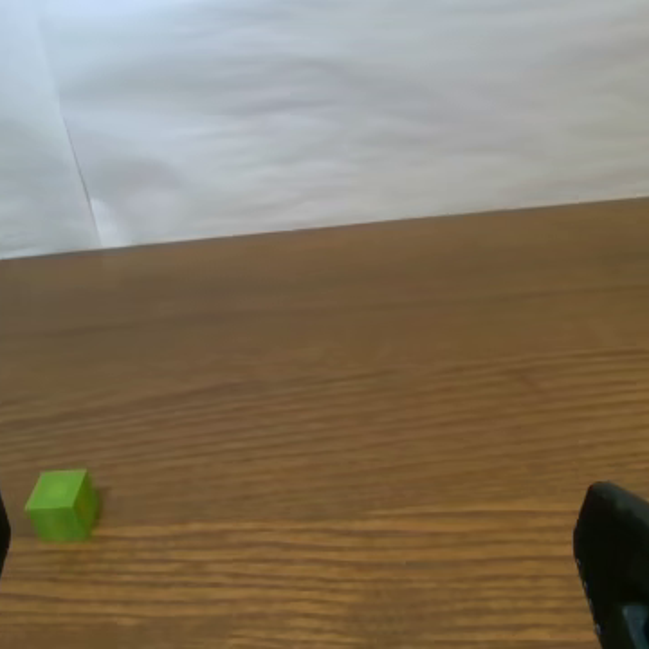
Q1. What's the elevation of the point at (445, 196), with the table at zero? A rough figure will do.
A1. approx. 2 cm

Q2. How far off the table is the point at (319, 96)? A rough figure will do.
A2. approx. 13 cm

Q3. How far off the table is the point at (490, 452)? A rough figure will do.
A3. approx. 0 cm

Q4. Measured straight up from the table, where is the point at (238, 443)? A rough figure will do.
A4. approx. 0 cm

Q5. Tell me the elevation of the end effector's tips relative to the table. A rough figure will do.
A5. approx. 17 cm

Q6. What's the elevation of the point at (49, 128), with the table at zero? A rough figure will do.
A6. approx. 13 cm

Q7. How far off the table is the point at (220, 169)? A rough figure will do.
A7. approx. 7 cm

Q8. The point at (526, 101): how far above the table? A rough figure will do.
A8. approx. 11 cm

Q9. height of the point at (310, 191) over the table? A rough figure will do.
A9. approx. 4 cm

